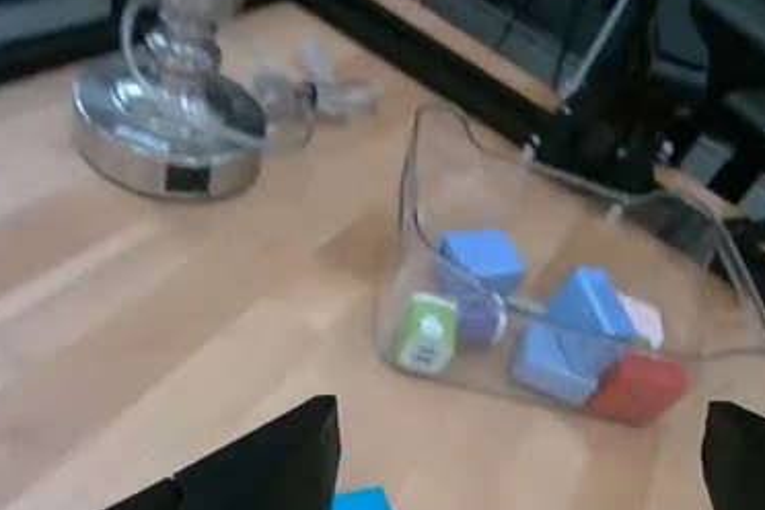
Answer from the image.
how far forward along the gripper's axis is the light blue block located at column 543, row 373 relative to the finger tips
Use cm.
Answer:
about 29.7 centimetres
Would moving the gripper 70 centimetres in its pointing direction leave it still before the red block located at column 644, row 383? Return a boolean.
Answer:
false
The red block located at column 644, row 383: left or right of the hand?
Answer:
right
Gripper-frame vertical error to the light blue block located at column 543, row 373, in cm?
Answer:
13.0 centimetres down
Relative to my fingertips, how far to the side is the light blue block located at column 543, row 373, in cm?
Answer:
4.5 centimetres right
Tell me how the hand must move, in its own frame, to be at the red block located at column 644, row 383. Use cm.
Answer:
11.6 centimetres right, 14.5 centimetres down and 31.2 centimetres forward
